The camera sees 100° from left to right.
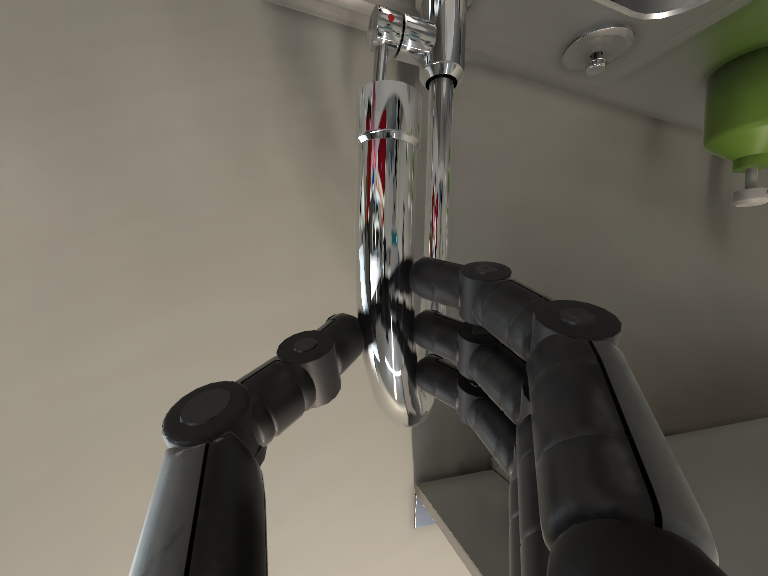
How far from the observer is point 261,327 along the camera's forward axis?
0.324m

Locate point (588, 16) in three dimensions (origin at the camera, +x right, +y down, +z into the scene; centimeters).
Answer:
(20.3, -27.0, 32.3)

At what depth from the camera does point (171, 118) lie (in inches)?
11.66

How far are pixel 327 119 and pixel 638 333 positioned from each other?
1.793ft

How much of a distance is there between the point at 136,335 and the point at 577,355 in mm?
346

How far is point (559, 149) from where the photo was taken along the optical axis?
1.471 ft

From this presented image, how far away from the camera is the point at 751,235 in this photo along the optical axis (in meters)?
0.605

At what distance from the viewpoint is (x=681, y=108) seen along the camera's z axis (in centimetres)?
48.1

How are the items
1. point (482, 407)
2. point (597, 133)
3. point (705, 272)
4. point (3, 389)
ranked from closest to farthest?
point (482, 407) < point (3, 389) < point (597, 133) < point (705, 272)

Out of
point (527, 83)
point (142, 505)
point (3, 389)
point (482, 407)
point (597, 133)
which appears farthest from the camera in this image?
point (597, 133)

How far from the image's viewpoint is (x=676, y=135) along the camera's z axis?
53.0 cm

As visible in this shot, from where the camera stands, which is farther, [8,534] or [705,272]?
[705,272]

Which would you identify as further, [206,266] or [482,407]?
[206,266]

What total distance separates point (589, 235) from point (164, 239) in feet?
1.732

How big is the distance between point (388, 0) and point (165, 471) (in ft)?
1.315

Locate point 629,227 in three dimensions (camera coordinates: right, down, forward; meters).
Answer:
(0.376, -0.093, 0.497)

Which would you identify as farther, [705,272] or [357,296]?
[705,272]

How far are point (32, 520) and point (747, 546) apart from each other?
631 mm

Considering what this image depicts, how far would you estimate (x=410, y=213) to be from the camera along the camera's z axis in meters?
0.116

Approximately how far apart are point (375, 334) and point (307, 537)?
1.115 ft

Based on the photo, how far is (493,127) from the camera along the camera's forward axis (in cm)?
41.2

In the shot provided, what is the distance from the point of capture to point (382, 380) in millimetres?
132

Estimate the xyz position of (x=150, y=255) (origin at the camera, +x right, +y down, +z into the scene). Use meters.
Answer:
(-0.211, -0.029, 0.292)
